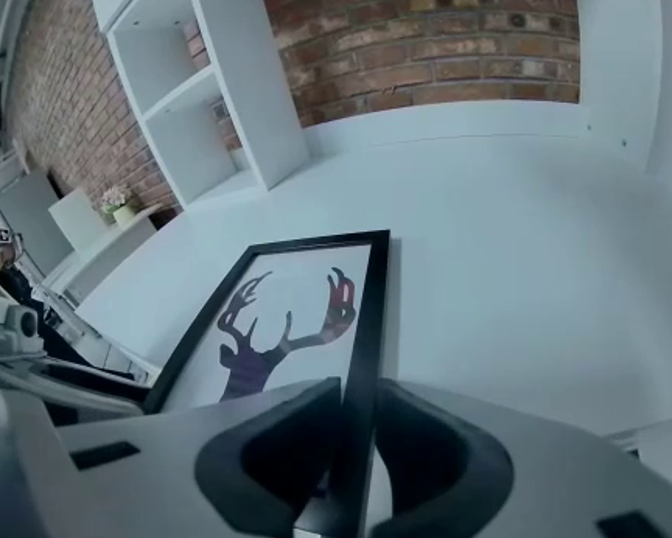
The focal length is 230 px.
The distance between the lens and pixel <465, 209> is 22.5 centimeters.
The distance separating pixel <403, 321> and pixel <483, 349> is roughly 5.3 centimeters.
Pixel <403, 321> lies at roughly 15.1 centimeters from the camera.
The z-distance from the camera to pixel <431, 53> is 41.7 centimeters.
Of pixel <483, 349> and pixel <195, 279>, the one nearer the lens is pixel <483, 349>.
Pixel <542, 398> and pixel <431, 53> are 68.7 centimeters apart.
